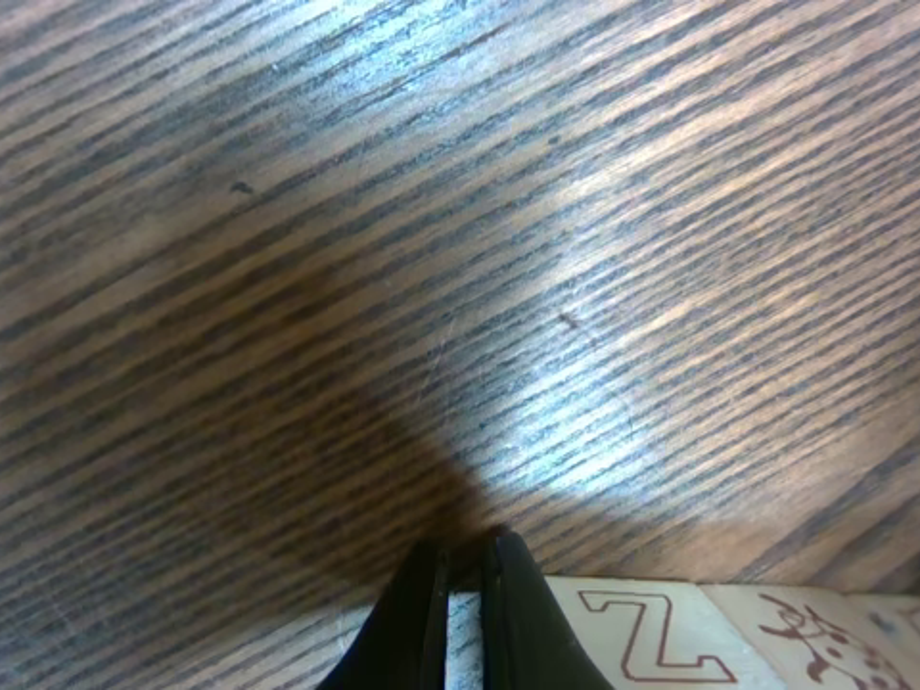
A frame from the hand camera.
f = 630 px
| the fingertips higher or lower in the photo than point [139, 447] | Lower |
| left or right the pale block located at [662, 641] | Right |
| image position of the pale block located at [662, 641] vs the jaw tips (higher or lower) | Lower |
